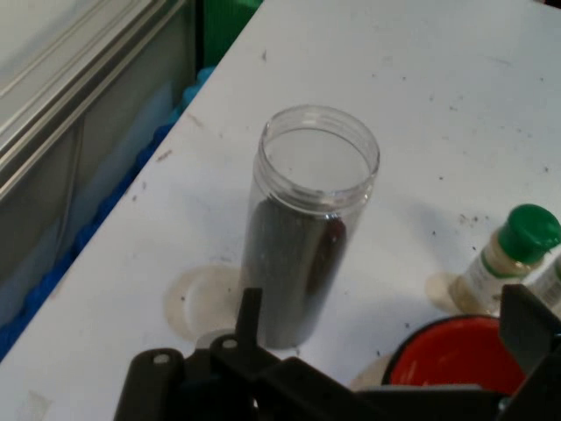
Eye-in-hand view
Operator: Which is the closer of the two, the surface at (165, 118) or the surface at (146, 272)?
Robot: From the camera's viewpoint, the closer of the surface at (165, 118) and the surface at (146, 272) is the surface at (146, 272).
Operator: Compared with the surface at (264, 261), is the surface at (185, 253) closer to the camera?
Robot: no
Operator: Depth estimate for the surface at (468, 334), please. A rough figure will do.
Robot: The range from the camera to the surface at (468, 334) is 36 centimeters.
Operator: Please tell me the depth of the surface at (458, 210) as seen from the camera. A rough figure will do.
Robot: From the lens, the surface at (458, 210) is about 49 centimeters away.
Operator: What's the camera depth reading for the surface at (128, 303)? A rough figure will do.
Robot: Along the camera's viewing axis, the surface at (128, 303) is 40 centimeters out.
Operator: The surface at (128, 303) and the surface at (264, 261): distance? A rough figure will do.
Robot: Measured in 3D, the distance from the surface at (128, 303) to the surface at (264, 261) is 14 centimeters.
